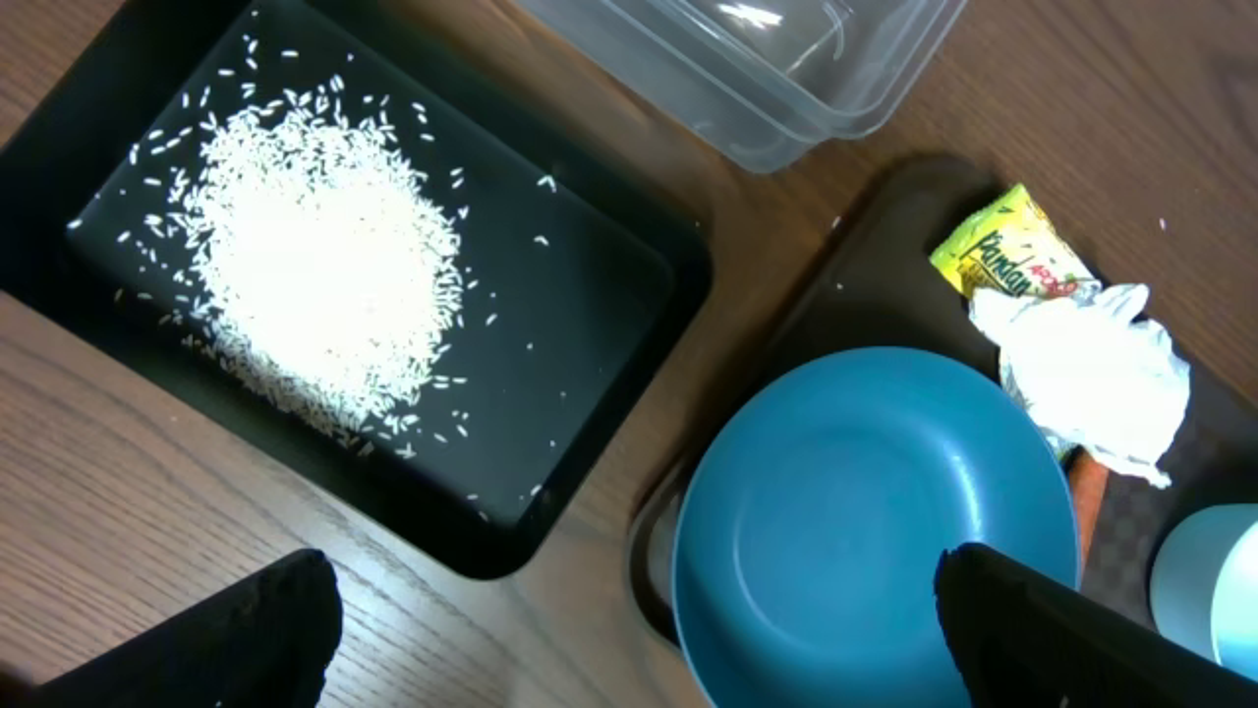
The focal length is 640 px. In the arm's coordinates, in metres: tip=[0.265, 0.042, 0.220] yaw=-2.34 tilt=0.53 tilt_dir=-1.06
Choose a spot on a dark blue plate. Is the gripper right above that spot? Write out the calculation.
Dark blue plate: at (879, 463)
Spot straight below the gripper: (553, 443)
Offset right in the picture ≈ 0.172 m
Offset up in the picture ≈ -0.010 m
Picture right, in the arm's axes = (cos(yaw), sin(yaw)) = (cos(-2.34), sin(-2.34)) = (-0.696, -0.718)
Picture up, in the arm's axes = (-sin(yaw), cos(yaw)) = (0.718, -0.696)
Move = offset right × picture right + offset up × picture up = 0.172 × (-0.696, -0.718) + (-0.010) × (0.718, -0.696) = (-0.127, -0.117) m
Target = tip + move = (0.265, 0.042) + (-0.127, -0.117) = (0.138, -0.075) m
Distance to move = √((-0.127)² + (-0.117)²) = 0.173 m
Lined up (within 0.02 m)? 0.173 ≥ 0.02, so no
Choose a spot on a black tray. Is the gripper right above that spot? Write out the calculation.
Black tray: at (596, 295)
Spot straight below the gripper: (553, 443)
Offset right in the picture ≈ 0.020 m
Offset up in the picture ≈ 0.075 m
Picture right, in the arm's axes = (cos(yaw), sin(yaw)) = (cos(-2.34), sin(-2.34)) = (-0.696, -0.718)
Picture up, in the arm's axes = (-sin(yaw), cos(yaw)) = (0.718, -0.696)
Move = offset right × picture right + offset up × picture up = 0.020 × (-0.696, -0.718) + 0.075 × (0.718, -0.696) = (0.040, -0.067) m
Target = tip + move = (0.265, 0.042) + (0.040, -0.067) = (0.305, -0.025) m
Distance to move = √(0.040² + (-0.067)²) = 0.078 m
Lined up (within 0.02 m)? 0.078 ≥ 0.02, so no
